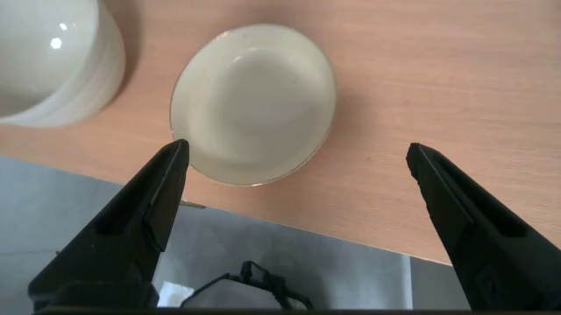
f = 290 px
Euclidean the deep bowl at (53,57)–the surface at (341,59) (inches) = 11.8
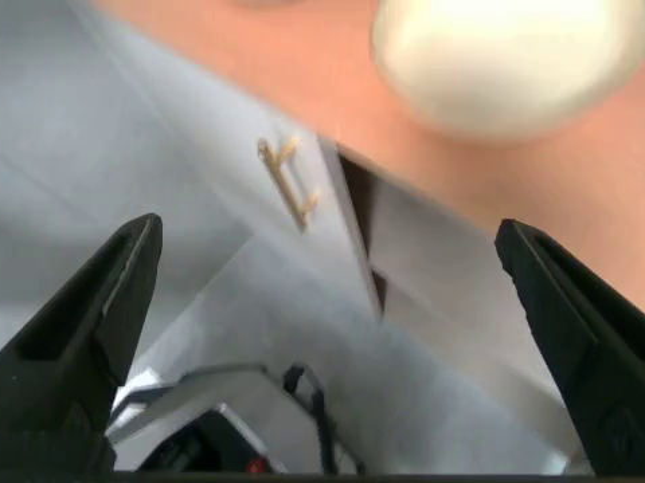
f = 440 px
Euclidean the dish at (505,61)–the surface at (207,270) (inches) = 36.9
